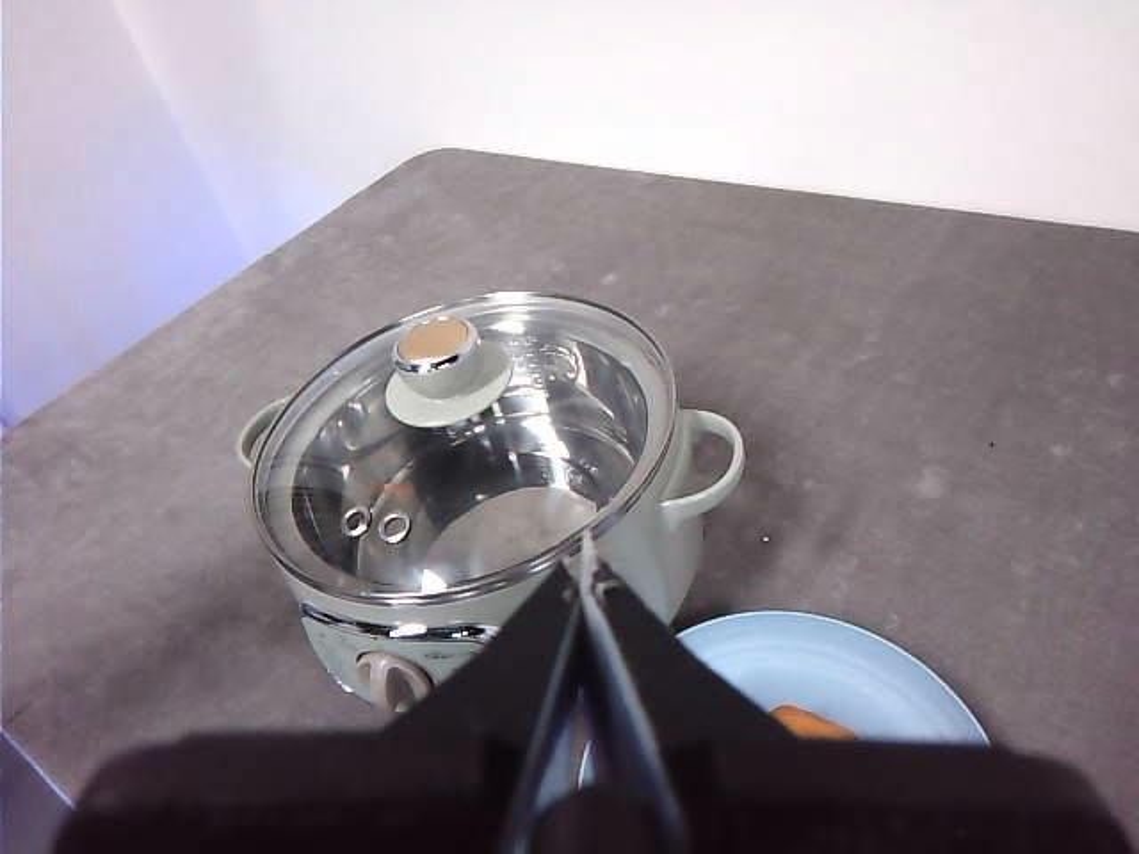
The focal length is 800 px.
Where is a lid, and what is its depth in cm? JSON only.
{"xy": [495, 426], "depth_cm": 53.8}
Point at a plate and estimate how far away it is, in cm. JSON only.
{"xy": [824, 666], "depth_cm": 43.8}
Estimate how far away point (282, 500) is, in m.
0.436
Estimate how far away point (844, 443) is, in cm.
56.3
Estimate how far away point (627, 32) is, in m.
0.827
